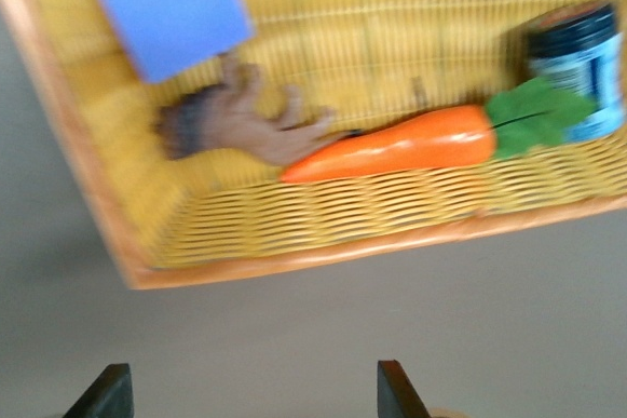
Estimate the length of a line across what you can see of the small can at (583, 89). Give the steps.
Actual span ~ 8.6 cm
Edge pixels: (566, 6), (593, 138)
Span in the image = sqrt((593 - 566)**2 + (138 - 6)**2) = 135 px
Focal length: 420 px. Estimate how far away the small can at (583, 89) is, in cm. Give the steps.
Depth = focal length * actual span / span in the image = 420 * 8.6 / 135 = 26.8 cm
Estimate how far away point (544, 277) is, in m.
0.38
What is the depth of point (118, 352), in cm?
36.1
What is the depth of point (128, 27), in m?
0.20
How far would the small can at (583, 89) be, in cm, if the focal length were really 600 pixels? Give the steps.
Depth = focal length * actual span / span in the image = 600 * 8.6 / 135 = 38.2 cm
